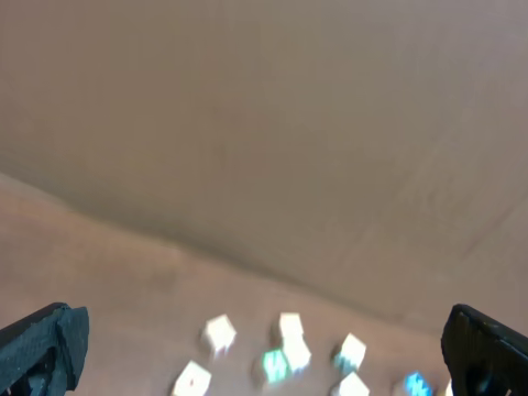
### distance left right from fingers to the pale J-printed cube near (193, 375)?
For the pale J-printed cube near (193, 375): 6.5 cm left.

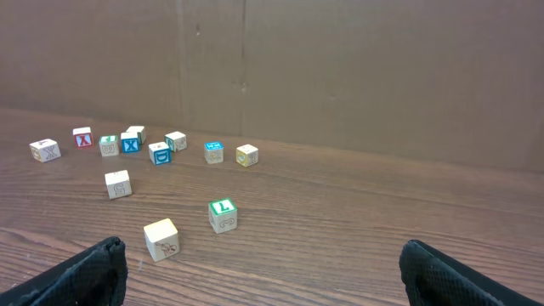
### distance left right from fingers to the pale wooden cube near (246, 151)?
For the pale wooden cube near (246, 151): 4.5 cm left.

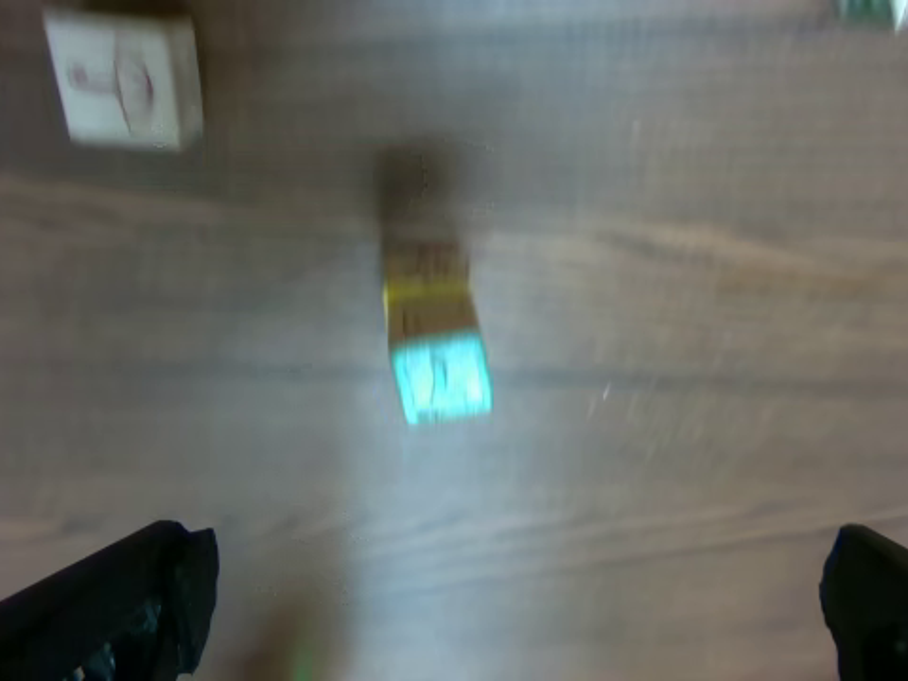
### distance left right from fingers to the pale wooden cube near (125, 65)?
For the pale wooden cube near (125, 65): 9.8 cm left.

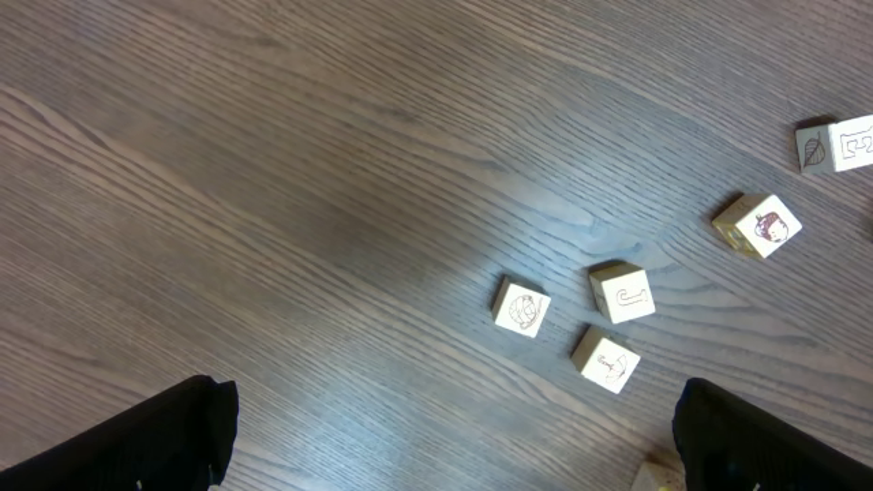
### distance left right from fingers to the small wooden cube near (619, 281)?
For the small wooden cube near (619, 281): 11.8 cm right.

